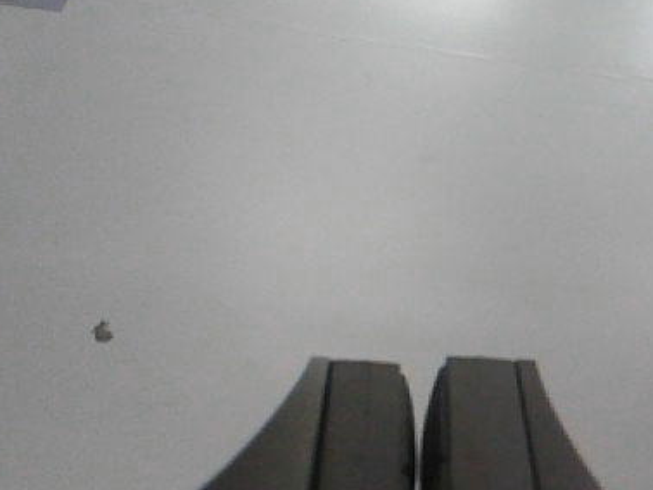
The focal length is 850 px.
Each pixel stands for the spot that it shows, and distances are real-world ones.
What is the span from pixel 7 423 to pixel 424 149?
80.7 centimetres

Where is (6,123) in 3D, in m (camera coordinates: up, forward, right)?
(0.217, 1.574, -0.564)

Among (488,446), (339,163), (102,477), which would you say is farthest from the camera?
(339,163)

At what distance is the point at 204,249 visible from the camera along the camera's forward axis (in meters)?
1.38

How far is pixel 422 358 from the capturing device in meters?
1.24

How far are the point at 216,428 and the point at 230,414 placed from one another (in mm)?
26

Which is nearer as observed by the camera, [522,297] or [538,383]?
[538,383]

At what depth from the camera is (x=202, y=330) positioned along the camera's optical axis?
1278mm

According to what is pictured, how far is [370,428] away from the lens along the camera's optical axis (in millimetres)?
98

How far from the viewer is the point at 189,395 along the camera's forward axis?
1206mm

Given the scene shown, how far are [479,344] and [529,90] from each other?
62.2 centimetres

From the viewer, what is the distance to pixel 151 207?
1.44 metres

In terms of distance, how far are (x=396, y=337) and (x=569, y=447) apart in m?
1.18

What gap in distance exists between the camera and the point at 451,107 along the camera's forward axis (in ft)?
5.30

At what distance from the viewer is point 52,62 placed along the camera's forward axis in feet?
5.54

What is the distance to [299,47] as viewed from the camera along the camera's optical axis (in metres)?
1.74

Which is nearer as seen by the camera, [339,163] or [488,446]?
[488,446]

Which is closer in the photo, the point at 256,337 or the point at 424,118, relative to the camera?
the point at 256,337

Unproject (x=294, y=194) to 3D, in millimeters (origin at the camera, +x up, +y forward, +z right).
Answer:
(87, 1462, -53)

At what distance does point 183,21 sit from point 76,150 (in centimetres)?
41.6

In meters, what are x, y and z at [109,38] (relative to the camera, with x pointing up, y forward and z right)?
(0.411, 1.743, -0.428)

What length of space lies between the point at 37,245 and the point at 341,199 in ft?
1.60

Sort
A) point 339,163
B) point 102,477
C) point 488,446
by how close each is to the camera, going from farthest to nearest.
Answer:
point 339,163, point 102,477, point 488,446
